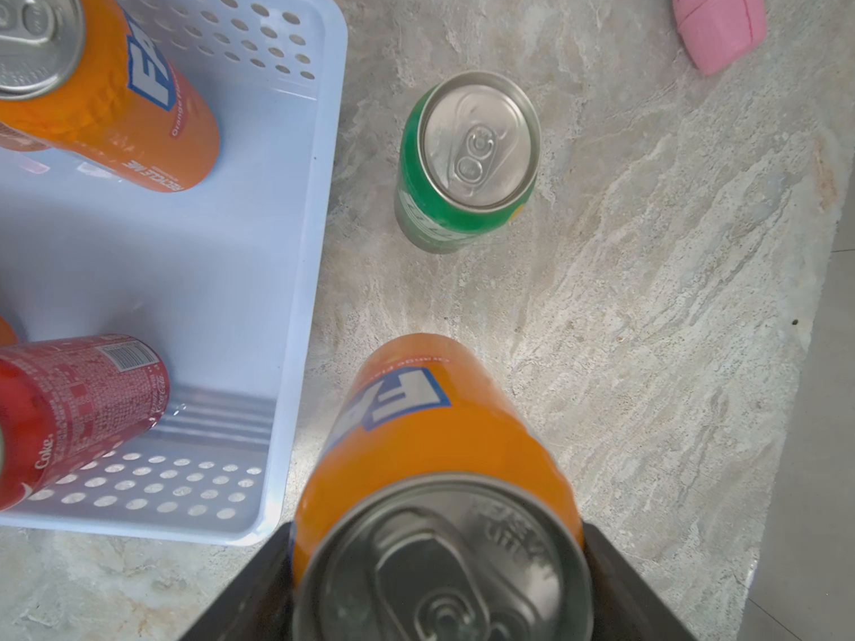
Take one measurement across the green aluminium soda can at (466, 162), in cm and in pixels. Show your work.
Real size ~ 6.1 cm
Edges: (399, 155), (536, 170)
Size in the image = sqrt((536 - 399)**2 + (170 - 155)**2) = 138 px
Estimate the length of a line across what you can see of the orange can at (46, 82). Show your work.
Real size ~ 6.0 cm
Edges: (7, 125), (119, 6)
Size in the image = sqrt((119 - 7)**2 + (125 - 6)**2) = 163 px
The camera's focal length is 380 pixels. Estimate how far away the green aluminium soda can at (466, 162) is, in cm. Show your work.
Depth = focal length * real size / size in the image = 380 * 6.1 / 138 = 16.8 cm
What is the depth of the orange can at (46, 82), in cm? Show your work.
Depth = focal length * real size / size in the image = 380 * 6.0 / 163 = 14.0 cm
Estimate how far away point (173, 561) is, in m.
0.269
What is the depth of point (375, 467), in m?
0.076
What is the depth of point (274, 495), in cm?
19.2
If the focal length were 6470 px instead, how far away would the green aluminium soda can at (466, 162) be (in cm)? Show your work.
Depth = focal length * real size / size in the image = 6470 * 6.1 / 138 = 286.0 cm
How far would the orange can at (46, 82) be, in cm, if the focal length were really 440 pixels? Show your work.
Depth = focal length * real size / size in the image = 440 * 6.0 / 163 = 16.2 cm
